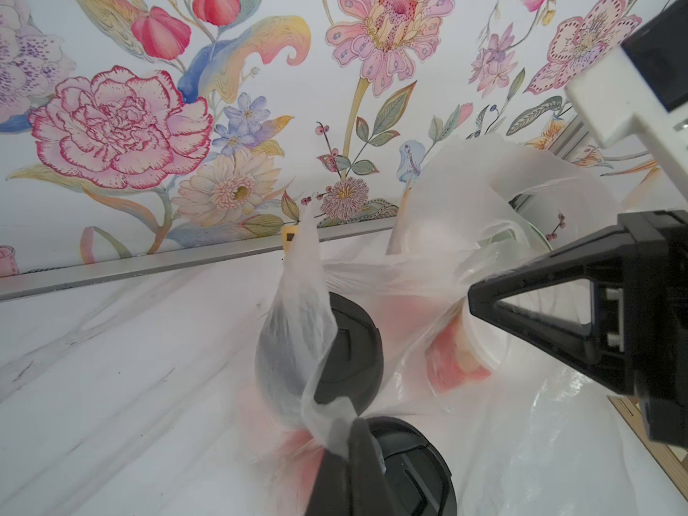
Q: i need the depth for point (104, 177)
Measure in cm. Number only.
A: 35.1
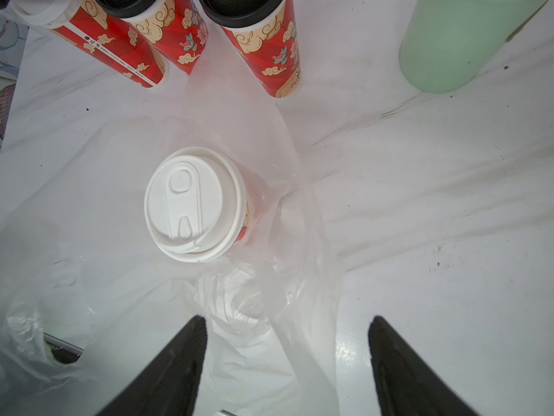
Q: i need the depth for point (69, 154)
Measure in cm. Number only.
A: 45.7
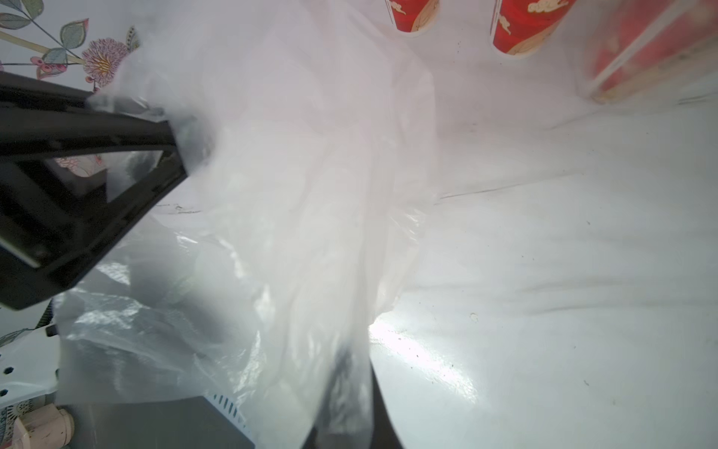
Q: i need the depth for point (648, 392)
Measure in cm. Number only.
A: 23.6
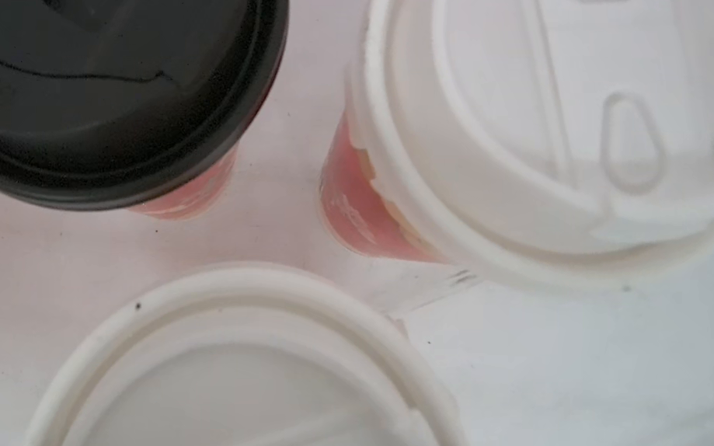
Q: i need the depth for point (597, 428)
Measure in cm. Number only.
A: 29.7
